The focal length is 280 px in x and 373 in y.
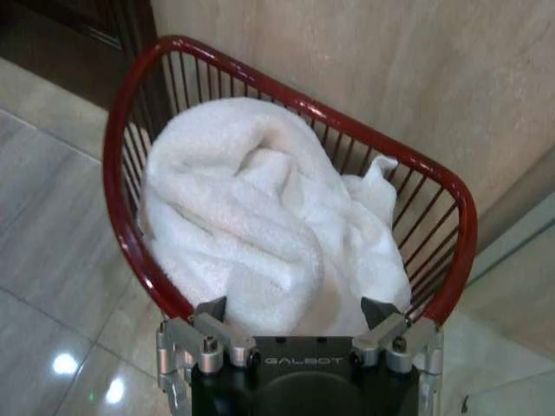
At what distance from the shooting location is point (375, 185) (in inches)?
13.82

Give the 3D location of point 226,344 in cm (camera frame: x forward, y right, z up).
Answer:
(13.1, -2.6, -4.7)

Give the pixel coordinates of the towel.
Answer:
[260,225]

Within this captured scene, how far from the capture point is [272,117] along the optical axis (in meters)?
0.331

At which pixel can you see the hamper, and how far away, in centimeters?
[117, 186], 25.4 centimeters

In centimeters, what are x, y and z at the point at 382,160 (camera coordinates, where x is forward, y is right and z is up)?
(35.5, 12.8, 4.8)

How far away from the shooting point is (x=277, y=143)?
0.336 meters

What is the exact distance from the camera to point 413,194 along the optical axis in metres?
0.366

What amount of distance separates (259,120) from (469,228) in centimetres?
24.9

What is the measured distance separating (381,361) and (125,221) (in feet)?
0.717

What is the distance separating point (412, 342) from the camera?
135mm

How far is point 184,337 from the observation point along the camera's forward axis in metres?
0.138

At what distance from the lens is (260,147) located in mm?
333

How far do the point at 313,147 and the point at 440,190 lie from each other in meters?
0.161

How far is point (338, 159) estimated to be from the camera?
1.320 ft
